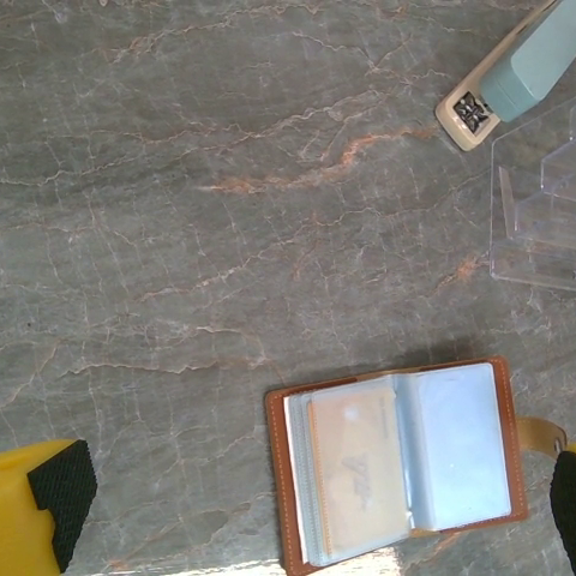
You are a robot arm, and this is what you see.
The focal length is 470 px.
How far is the sleeved card at (353, 463) from my fingertips, in centimetres?
Answer: 19.0 centimetres
